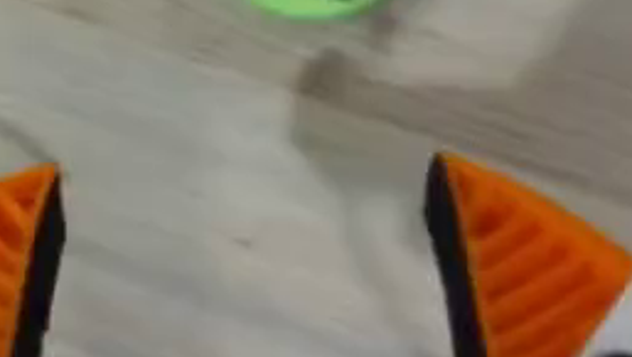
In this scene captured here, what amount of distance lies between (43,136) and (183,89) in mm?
77

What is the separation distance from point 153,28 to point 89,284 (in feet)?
0.432

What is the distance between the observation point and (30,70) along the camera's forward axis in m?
0.422

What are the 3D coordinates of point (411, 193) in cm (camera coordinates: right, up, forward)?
(4.1, -0.6, 39.9)

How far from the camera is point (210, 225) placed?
0.421 m

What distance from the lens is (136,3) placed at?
40.5cm

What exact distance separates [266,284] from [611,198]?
154mm

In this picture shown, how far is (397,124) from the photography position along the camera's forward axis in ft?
1.292

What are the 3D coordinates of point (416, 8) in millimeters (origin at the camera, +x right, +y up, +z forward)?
(42, 71, 382)

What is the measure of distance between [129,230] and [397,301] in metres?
0.130

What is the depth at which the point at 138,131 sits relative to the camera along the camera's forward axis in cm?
41.8

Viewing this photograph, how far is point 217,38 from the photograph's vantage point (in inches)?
15.76

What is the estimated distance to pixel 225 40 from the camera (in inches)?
15.76

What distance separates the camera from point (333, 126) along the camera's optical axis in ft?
1.311

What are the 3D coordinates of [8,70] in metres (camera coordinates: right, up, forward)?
(-0.150, 0.053, 0.424)

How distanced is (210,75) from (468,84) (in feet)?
0.372

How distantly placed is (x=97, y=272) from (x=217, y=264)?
0.063m

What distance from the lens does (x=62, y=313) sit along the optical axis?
1.466 feet
